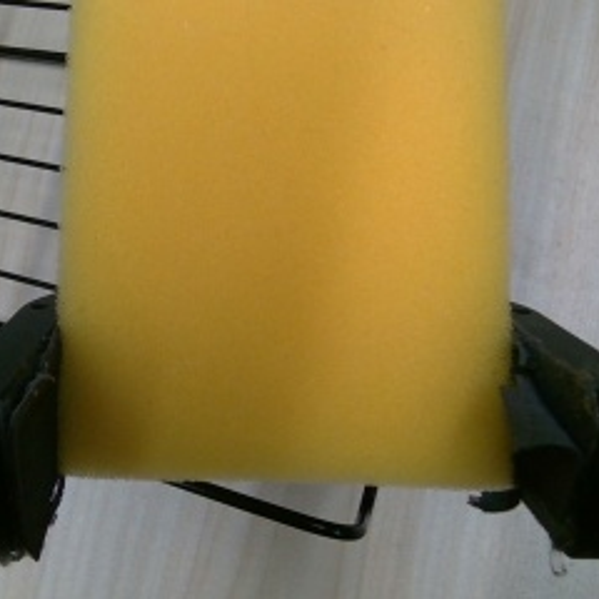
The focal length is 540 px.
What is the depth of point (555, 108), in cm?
17.1
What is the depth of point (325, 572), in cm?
16.5
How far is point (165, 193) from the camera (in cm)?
8.2
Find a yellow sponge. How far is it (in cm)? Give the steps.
Pixel: (285, 268)
Opposite edges: (63, 243), (505, 243)
Span in pixels = 505 - 63 = 442 px
Actual span: about 6.8 cm
Distance = focal length * actual span / span in pixels = 540 * 6.8 / 442 = 8.3 cm
